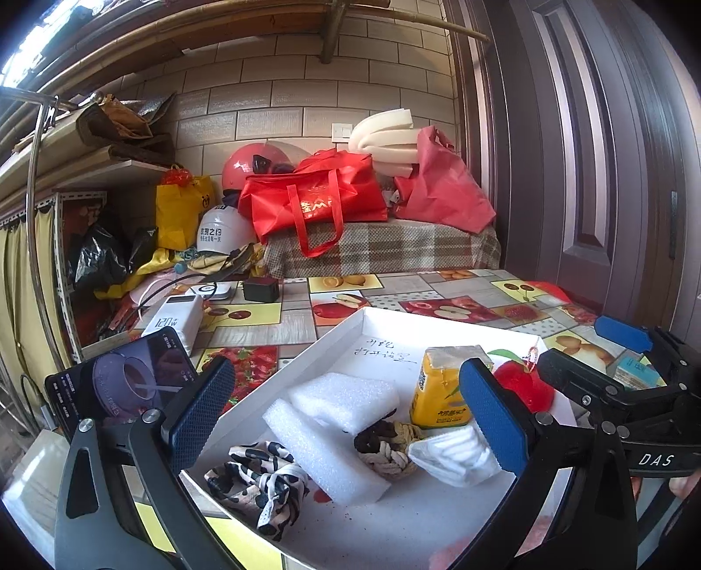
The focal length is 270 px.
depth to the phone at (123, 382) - 0.167 m
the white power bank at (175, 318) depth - 0.319 m
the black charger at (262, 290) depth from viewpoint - 0.495 m
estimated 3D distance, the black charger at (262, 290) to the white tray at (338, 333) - 0.239 m
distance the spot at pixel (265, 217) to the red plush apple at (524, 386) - 0.683 m
